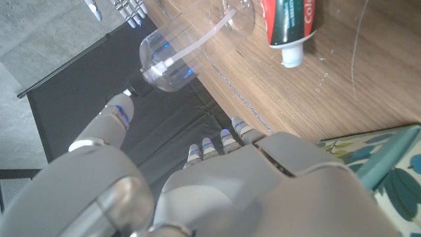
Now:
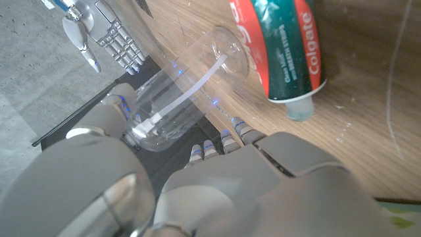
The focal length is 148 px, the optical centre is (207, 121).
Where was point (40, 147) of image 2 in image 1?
[27, 99]
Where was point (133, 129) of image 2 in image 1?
[152, 67]
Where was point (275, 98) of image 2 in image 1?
[275, 43]
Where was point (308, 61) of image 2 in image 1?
[305, 11]
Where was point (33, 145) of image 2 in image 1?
[18, 96]
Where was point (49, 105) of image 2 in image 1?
[33, 54]
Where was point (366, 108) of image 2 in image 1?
[340, 58]
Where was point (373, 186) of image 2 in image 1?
[335, 127]
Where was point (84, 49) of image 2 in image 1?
out of view
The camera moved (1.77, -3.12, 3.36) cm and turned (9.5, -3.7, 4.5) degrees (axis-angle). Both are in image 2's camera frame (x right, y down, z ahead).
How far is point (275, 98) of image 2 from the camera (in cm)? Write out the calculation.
Same point in image 1: (275, 43)
Lens distortion: small, but non-square pixels can throw off triangulation
Depth ≈ 9.9 cm
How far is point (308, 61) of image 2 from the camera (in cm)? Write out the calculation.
Same point in image 1: (305, 11)
Lens distortion: small, but non-square pixels can throw off triangulation
Depth ≈ 8.1 cm
